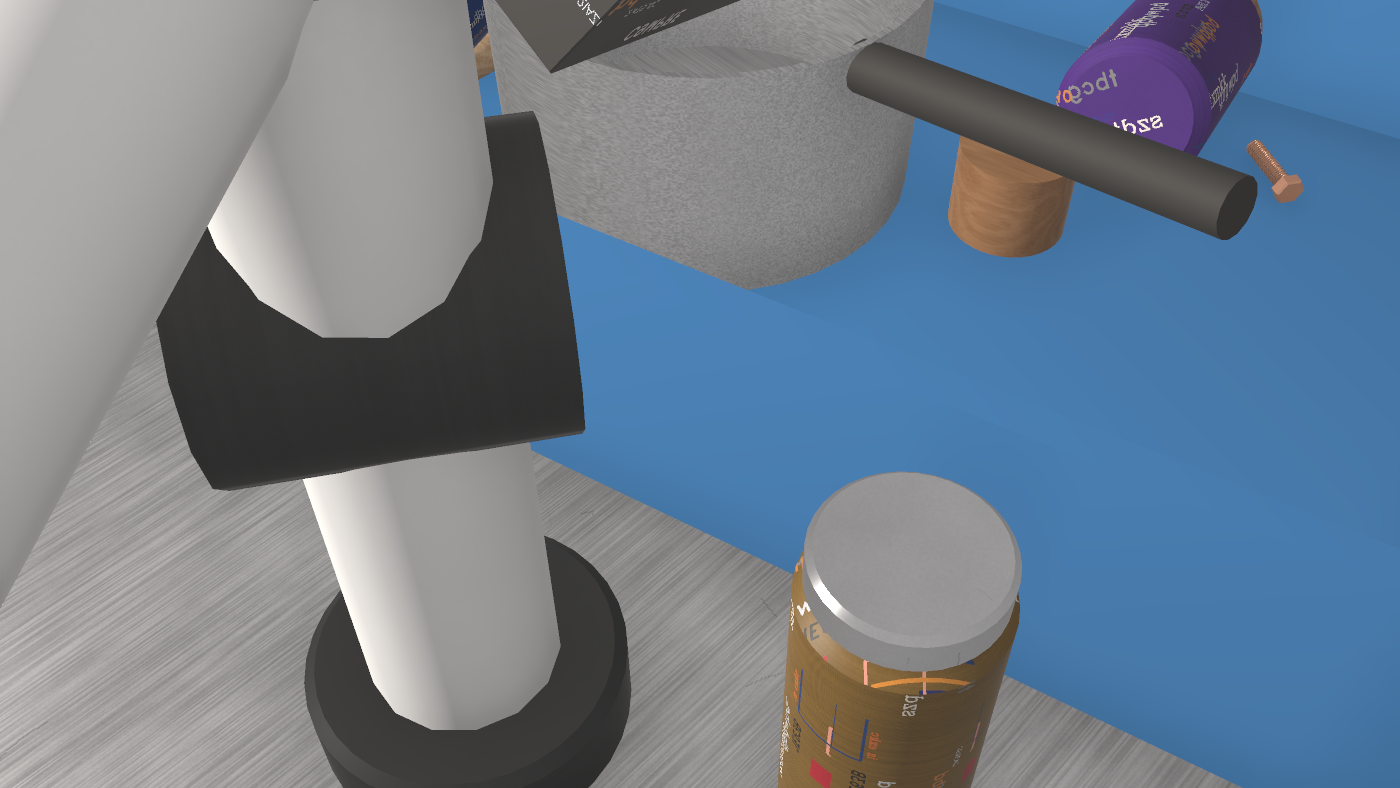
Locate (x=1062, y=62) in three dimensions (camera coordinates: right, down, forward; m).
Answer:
(0.194, -0.178, 0.733)

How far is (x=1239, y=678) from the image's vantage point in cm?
41.8

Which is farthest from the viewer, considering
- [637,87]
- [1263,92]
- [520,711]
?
[1263,92]

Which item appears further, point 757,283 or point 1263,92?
point 1263,92

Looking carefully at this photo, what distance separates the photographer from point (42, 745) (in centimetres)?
46.6

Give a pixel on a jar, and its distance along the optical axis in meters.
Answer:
(897, 635), 0.336 meters

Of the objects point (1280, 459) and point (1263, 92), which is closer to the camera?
point (1280, 459)

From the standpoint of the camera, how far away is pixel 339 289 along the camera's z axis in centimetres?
28.3

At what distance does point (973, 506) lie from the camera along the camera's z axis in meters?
0.363

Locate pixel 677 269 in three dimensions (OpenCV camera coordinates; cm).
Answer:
(-0.7, -4.1, 44.9)

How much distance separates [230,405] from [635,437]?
0.224 metres

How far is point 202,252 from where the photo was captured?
0.964 ft

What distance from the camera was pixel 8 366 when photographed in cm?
21.6

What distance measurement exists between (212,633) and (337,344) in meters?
0.242

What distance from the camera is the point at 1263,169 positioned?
66.0 centimetres

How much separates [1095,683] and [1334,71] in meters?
0.387

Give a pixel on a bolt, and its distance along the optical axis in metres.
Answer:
[1275,173], 0.653 metres

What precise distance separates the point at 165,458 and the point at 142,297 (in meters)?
0.348

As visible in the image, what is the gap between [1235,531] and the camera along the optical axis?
379 millimetres
